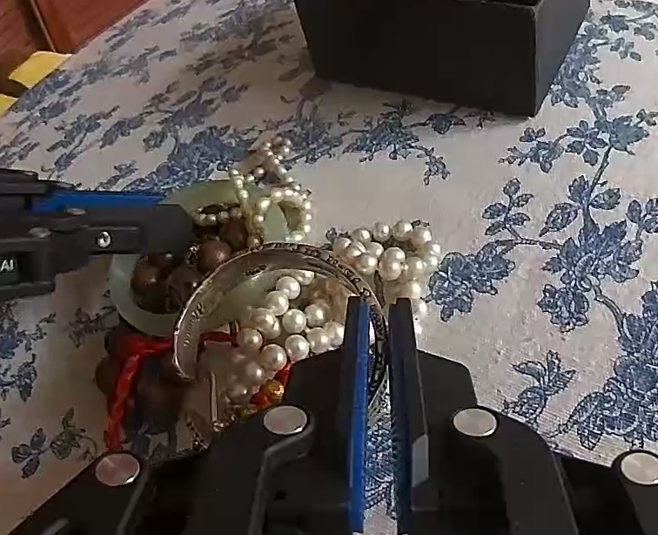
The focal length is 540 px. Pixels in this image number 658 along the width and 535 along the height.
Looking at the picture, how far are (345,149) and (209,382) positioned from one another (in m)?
0.130

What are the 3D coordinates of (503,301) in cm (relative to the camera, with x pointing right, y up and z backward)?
(5.8, -1.2, -17.3)

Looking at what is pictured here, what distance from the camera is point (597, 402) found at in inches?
5.61

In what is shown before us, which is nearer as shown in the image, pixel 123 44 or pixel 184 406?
pixel 184 406

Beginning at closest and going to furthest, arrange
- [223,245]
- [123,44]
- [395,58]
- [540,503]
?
[540,503], [223,245], [395,58], [123,44]

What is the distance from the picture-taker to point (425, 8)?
210 millimetres

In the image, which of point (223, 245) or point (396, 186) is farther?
point (396, 186)

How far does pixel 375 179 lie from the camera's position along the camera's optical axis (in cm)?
22.5

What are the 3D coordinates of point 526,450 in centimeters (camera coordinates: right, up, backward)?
(2.7, -2.6, -6.8)

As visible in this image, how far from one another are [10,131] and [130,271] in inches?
9.92

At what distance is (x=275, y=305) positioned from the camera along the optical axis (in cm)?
16.5

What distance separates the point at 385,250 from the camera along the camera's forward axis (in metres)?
0.197

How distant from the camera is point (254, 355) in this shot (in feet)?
0.521

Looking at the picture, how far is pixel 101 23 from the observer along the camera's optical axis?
931 mm

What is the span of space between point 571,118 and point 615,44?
80 mm

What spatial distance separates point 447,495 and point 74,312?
0.195 m

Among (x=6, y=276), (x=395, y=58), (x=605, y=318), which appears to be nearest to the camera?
(x=6, y=276)

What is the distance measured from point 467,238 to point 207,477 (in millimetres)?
149

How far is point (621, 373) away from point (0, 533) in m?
0.220

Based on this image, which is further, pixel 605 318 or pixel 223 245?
pixel 223 245

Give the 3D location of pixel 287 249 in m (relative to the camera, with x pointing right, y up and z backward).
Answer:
(-0.013, 0.005, -0.163)

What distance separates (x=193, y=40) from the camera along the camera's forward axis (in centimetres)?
36.7

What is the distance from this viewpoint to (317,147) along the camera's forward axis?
24.8 cm
